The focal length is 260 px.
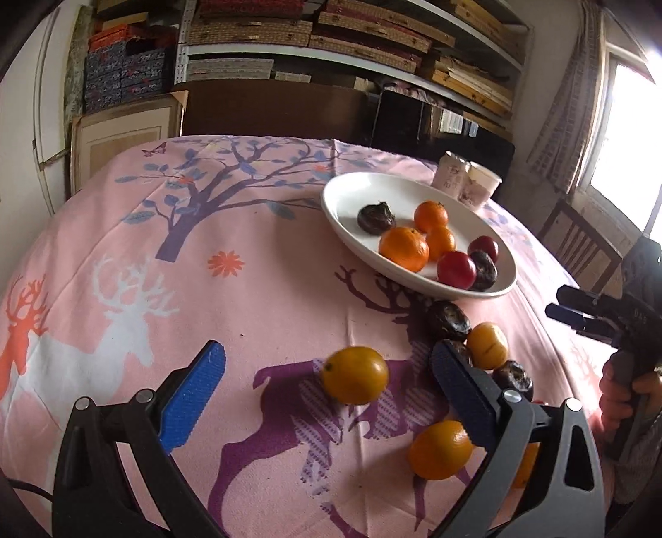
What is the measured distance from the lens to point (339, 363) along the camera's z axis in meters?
0.13

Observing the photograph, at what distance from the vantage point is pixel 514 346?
20.1cm

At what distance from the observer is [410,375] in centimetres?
16.6

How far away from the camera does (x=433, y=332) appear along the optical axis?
186mm

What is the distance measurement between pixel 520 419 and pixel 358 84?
1.34 m

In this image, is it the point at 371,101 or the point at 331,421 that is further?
the point at 371,101

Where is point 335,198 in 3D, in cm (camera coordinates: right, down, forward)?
(1.0, -8.7, 29.1)

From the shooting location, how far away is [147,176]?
30.6cm

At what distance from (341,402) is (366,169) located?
439 millimetres

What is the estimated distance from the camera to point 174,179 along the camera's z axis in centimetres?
31.4

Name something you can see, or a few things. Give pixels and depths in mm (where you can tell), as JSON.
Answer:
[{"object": "white plate", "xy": [339, 198], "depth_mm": 300}, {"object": "orange", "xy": [440, 449], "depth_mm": 101}, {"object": "yellow-orange citrus fruit", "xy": [355, 375], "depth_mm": 127}, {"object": "yellow fruit", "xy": [487, 346], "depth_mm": 160}, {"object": "wooden chair", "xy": [579, 244]}, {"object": "dark passion fruit", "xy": [448, 321], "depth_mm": 184}]

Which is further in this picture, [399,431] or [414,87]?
[414,87]

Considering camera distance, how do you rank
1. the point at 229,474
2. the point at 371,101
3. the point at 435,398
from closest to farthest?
the point at 229,474, the point at 435,398, the point at 371,101

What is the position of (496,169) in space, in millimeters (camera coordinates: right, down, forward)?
(1034, -627, 1217)

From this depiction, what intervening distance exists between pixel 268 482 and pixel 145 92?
1.43m

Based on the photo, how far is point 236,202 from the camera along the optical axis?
0.937ft

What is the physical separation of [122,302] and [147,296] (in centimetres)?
2.4

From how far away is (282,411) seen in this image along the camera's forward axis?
0.435ft
